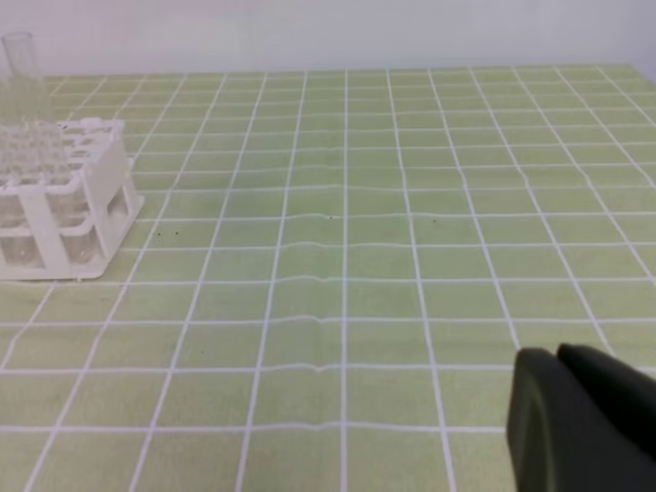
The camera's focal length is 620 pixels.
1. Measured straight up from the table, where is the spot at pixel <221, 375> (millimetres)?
About 0mm.
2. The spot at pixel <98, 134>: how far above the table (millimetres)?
About 67mm.
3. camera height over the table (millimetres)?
About 239mm.
